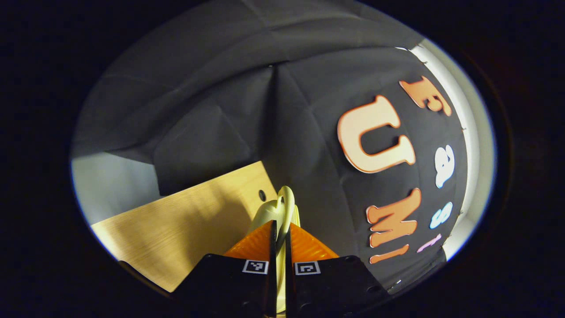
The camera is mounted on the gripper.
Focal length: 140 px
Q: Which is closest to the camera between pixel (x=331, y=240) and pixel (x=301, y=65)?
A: Pixel (x=301, y=65).
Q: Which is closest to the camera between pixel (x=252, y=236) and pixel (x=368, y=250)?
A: Pixel (x=252, y=236).
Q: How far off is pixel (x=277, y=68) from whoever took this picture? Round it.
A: About 55cm.
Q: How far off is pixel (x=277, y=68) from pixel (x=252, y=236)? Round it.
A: About 75cm.
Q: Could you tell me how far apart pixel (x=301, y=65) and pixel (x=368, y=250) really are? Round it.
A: About 128cm.
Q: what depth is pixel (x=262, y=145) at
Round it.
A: About 71cm.
